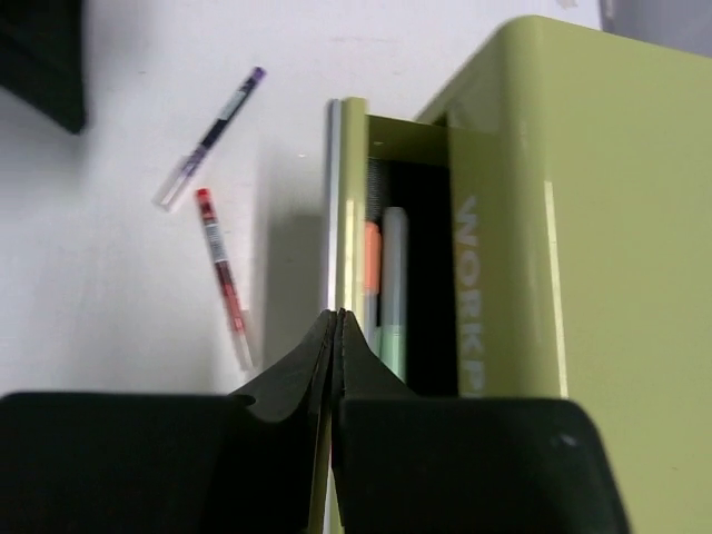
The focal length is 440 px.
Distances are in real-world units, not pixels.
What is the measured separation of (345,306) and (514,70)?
0.13m

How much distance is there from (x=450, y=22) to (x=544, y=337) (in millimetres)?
380

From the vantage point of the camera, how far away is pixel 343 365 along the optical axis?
0.316 feet

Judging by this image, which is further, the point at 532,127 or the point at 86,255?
the point at 86,255

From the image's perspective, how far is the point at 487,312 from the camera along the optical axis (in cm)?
19.9

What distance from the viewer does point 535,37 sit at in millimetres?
188

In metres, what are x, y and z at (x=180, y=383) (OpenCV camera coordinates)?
(-0.127, 0.080, 0.314)

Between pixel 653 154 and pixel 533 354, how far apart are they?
0.11m

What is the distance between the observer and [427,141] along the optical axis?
268mm

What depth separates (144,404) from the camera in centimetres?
3.4

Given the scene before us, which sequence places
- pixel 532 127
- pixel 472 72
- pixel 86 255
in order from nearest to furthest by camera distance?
pixel 532 127 < pixel 472 72 < pixel 86 255

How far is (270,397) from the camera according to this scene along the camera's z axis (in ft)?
0.26

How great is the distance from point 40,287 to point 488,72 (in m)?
0.31

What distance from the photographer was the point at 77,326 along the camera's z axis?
0.30 metres

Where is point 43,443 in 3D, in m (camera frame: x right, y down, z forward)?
(-0.023, 0.013, 0.032)

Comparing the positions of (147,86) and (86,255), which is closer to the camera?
(86,255)

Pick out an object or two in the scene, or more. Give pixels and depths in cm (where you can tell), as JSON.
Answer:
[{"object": "pale green marker", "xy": [393, 278], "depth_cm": 26.2}, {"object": "orange marker", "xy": [372, 261]}]

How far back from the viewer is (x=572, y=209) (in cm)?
18.2
